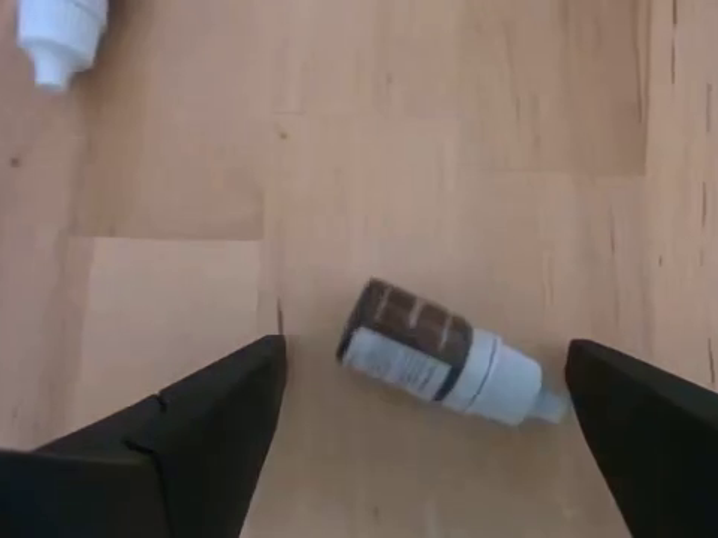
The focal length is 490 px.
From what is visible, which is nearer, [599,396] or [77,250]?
[599,396]

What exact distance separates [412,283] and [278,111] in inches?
2.11

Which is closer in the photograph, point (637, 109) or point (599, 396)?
point (599, 396)

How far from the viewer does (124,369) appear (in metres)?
0.115

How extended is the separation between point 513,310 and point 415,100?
0.057m

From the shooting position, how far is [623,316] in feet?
0.362

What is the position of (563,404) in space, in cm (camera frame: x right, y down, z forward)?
(4.7, 3.1, 10.8)

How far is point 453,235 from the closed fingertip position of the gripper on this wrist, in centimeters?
2.9

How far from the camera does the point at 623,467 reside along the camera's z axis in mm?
82

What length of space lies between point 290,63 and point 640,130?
89 millimetres

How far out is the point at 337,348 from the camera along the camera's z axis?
113 millimetres

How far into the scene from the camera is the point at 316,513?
0.354ft

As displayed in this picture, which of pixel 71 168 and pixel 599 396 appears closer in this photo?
pixel 599 396

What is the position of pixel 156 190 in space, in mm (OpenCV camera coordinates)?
(-49, -19, 120)

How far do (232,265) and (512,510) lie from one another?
0.279 feet

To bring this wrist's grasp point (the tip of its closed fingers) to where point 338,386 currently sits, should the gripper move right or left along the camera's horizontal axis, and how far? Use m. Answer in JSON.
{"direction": "left", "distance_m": 0.022}

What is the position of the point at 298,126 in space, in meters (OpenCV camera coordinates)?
(-0.015, -0.035, 0.121)

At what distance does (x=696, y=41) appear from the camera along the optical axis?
0.119m

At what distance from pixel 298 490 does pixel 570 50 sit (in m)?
0.126

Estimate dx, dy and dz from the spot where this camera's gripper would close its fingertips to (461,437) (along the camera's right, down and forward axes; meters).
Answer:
(0.006, 0.019, 0.000)

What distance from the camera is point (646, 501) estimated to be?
0.076 meters

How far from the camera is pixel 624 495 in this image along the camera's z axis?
82 mm

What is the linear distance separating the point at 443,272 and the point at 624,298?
0.043 m

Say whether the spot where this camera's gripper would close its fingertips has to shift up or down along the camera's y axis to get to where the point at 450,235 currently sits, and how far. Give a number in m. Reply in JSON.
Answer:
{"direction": "up", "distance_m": 0.027}

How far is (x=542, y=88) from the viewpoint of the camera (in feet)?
0.391
